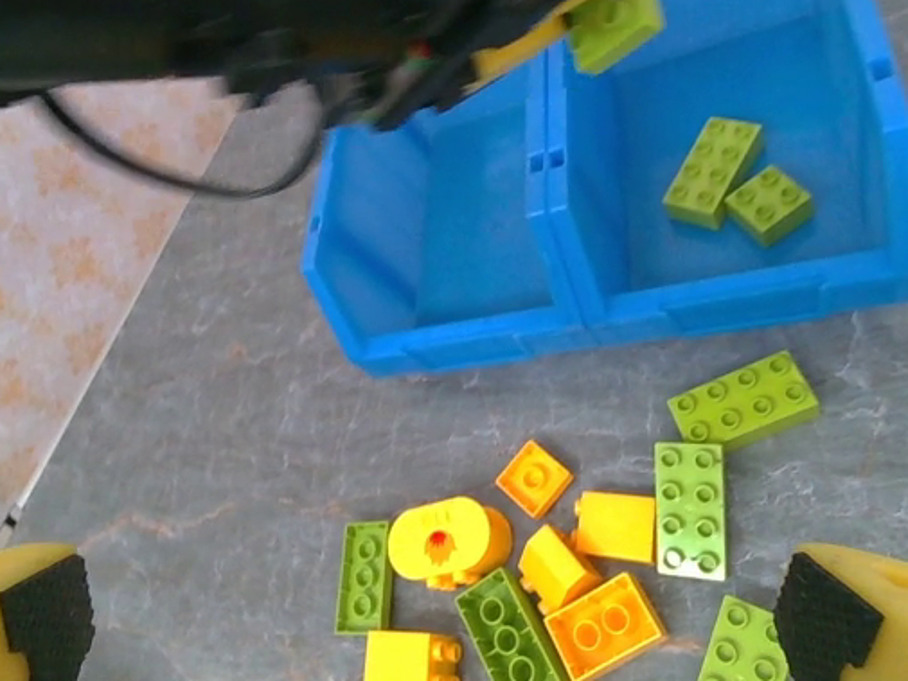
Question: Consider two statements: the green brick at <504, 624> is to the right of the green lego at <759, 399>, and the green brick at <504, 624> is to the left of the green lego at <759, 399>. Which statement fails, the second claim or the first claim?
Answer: the first claim

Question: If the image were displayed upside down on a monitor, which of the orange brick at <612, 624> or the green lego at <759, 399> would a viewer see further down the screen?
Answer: the green lego

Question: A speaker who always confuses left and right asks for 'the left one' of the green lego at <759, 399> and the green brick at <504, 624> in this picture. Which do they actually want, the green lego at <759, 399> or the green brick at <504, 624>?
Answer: the green lego

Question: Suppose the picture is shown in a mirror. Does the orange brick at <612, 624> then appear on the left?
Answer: yes

